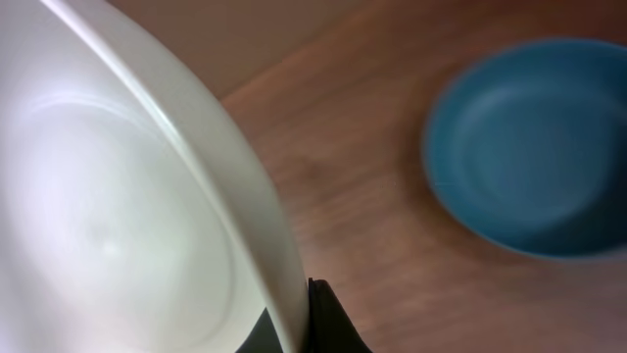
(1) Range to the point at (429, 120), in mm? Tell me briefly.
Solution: The distance from the camera to the point at (429, 120) is 377 mm.
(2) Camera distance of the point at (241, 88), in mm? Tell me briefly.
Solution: Along the camera's viewing axis, the point at (241, 88) is 506 mm out.
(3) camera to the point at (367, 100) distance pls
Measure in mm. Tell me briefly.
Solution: The distance between the lens and the point at (367, 100) is 414 mm.
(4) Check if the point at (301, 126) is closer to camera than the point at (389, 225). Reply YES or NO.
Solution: NO
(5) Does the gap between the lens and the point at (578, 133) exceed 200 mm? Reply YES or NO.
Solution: YES
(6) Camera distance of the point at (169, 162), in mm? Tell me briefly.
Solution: The point at (169, 162) appears at a camera distance of 97 mm.
